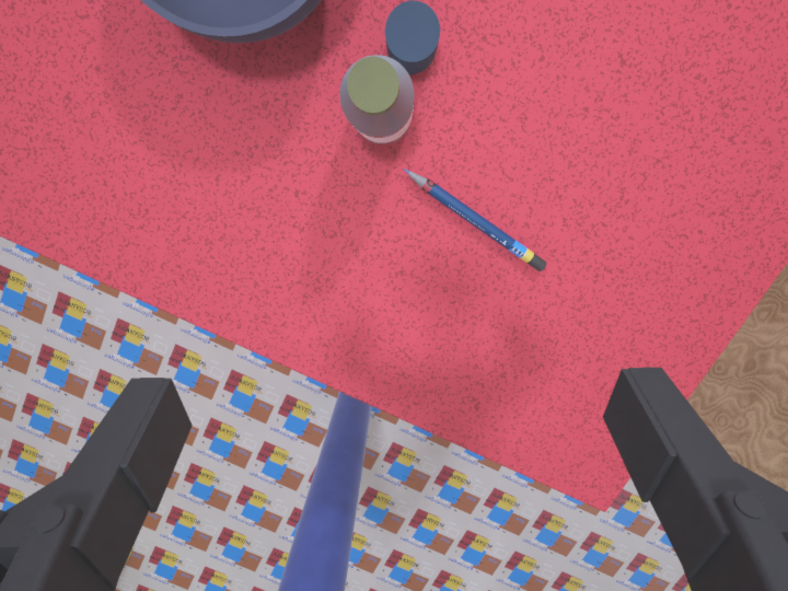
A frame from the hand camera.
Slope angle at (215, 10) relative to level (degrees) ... 46 degrees
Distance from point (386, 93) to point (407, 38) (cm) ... 9.4 centimeters
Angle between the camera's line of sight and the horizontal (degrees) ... 75 degrees
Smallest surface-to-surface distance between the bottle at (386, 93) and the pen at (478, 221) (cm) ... 2.4 centimeters
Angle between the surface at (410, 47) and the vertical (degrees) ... 90 degrees
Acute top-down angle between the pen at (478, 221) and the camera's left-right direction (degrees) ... 34 degrees
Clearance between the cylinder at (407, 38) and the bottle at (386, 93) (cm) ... 1.0 centimeters
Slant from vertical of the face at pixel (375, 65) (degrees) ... 90 degrees
